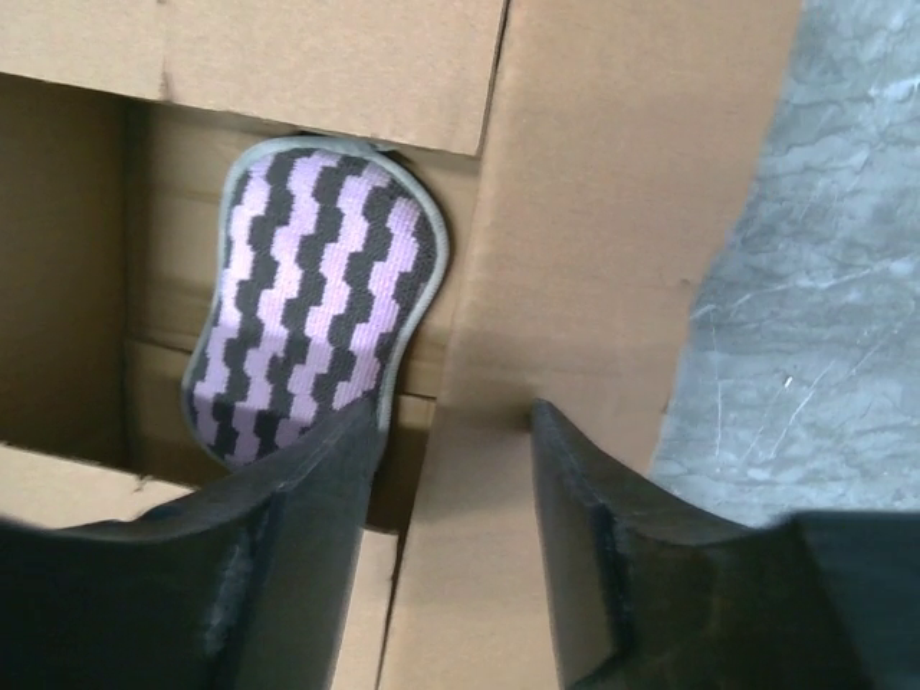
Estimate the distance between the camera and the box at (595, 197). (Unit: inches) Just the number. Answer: 5.5
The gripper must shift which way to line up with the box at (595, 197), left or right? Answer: right
